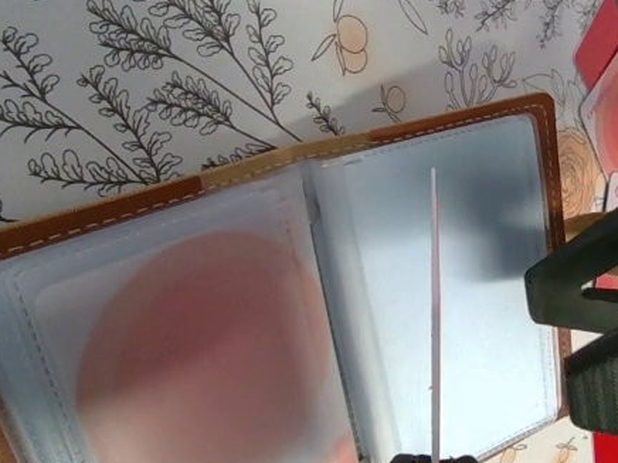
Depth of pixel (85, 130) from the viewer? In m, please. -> 0.121 m from the camera.
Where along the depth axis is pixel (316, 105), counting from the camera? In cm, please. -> The camera is 14.9 cm from pixel (316, 105).
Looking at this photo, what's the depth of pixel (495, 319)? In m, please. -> 0.163 m or so.
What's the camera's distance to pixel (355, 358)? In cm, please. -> Roughly 14.7 cm.
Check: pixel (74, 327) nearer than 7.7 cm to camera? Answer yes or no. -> No
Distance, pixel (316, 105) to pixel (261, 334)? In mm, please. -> Estimated: 56 mm.
